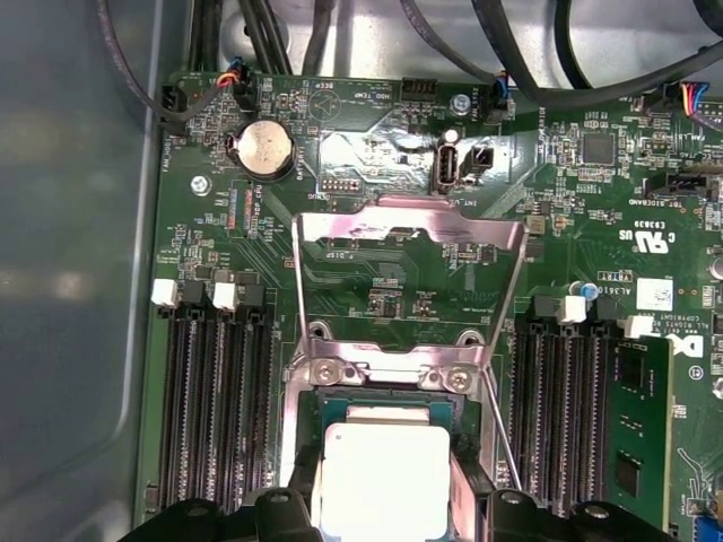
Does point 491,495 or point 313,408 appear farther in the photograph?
point 313,408

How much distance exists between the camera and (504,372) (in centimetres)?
16.1

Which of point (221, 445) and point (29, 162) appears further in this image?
point (221, 445)

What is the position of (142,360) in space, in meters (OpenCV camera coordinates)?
(-0.079, 0.031, 0.162)

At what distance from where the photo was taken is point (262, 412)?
0.161 meters

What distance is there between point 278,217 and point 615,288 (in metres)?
0.127

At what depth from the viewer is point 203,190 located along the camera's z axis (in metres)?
0.167

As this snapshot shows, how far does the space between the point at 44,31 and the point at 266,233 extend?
8.4 cm

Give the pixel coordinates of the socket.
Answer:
(372, 398)

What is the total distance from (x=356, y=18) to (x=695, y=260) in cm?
16.2

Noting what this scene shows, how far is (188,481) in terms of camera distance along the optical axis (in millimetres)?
160

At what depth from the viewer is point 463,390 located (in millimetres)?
157

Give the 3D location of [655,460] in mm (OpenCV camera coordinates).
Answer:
(88, 54, 131)

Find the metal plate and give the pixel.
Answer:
[408, 215]

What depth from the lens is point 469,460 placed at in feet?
0.453

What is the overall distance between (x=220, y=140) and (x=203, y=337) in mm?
73

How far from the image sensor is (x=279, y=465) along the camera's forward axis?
0.527 feet

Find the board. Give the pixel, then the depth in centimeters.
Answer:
(203, 227), 16.6 centimeters

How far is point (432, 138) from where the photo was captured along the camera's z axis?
0.167 metres
